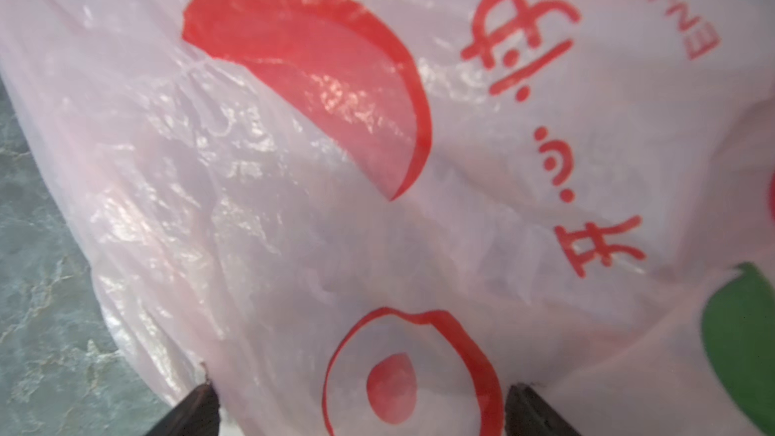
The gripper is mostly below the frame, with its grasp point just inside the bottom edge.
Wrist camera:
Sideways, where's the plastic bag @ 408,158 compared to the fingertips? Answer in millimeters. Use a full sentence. The side offset from the fingertips to the plastic bag @ 408,158 works out to 13 millimeters to the right.
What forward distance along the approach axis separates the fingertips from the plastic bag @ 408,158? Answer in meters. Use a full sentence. The axial distance from the jaws to the plastic bag @ 408,158 is 0.028 meters.
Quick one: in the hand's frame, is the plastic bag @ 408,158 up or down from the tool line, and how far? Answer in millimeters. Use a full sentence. The TCP, moving up or down in the end effector's frame to center on the plastic bag @ 408,158, needs to go 60 millimeters up.
